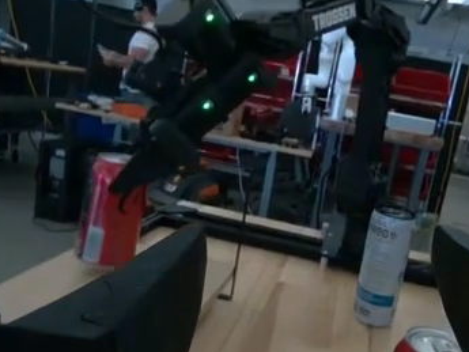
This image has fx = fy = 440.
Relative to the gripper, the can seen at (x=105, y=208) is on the left.
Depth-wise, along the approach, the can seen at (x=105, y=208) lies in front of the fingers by 13in.
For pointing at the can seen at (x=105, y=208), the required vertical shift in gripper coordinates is down.
